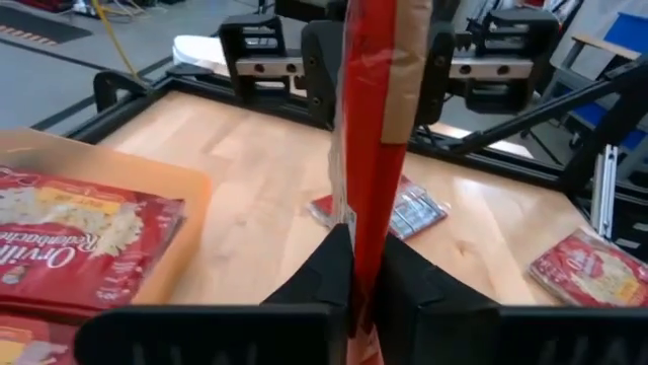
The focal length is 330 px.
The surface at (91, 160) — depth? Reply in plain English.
It's about 0.278 m away.
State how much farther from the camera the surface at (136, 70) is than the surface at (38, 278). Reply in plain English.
I'd say 2.201 m.
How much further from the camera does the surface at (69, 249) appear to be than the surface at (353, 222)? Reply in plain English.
Close to 0.155 m.
